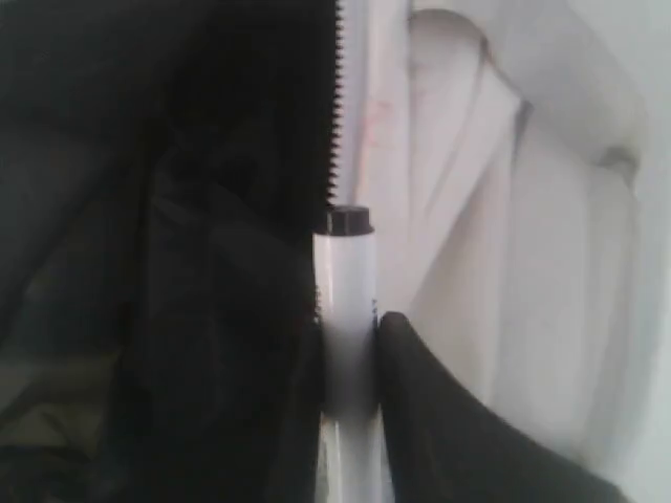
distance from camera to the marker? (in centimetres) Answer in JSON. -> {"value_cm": 10.6}
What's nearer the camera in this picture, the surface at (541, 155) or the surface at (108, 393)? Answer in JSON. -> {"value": "surface at (541, 155)"}
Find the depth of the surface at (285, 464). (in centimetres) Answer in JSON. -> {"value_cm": 6.5}
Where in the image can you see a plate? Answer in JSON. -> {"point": null}
